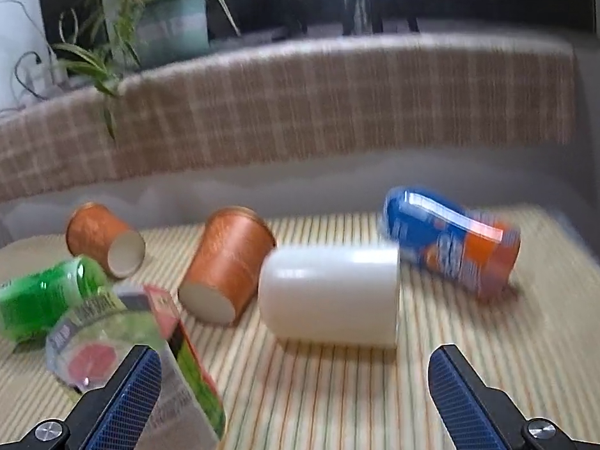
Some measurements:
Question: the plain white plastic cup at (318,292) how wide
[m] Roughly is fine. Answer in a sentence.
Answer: The true width of the plain white plastic cup at (318,292) is 0.07 metres.

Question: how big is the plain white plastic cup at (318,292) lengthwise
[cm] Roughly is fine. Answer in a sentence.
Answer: Measured end to end, the plain white plastic cup at (318,292) is approximately 9 centimetres.

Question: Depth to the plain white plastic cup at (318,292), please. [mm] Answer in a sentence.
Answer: From the viewpoint of this photo, the plain white plastic cup at (318,292) is 256 millimetres away.

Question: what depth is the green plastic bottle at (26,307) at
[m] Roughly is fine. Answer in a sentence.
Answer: The green plastic bottle at (26,307) has a depth from the camera of 0.30 metres.

